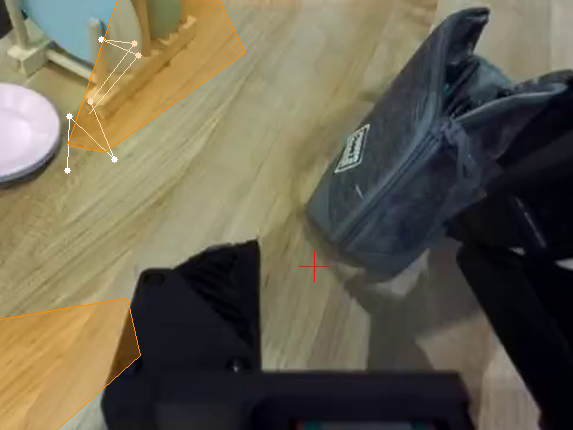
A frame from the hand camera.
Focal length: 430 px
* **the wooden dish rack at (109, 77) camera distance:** 31 cm
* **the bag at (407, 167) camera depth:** 24 cm
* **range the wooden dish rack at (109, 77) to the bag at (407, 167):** 22 cm
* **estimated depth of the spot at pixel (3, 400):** 20 cm
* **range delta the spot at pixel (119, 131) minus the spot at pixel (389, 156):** 5 cm
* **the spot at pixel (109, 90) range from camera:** 30 cm
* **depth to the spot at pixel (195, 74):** 35 cm
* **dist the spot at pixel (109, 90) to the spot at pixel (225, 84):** 9 cm
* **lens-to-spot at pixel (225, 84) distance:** 36 cm
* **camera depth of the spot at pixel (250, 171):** 31 cm
